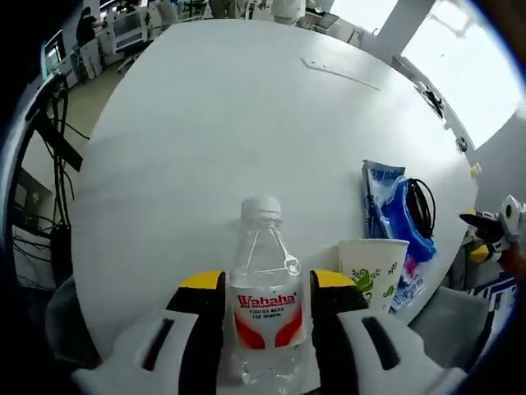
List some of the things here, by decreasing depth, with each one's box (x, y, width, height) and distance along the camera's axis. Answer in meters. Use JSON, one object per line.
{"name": "white plastic strip", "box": [301, 58, 80, 33], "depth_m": 0.343}
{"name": "blue plastic package", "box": [362, 160, 74, 150], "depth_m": 0.209}
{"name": "white paper cup", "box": [339, 239, 69, 73], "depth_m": 0.113}

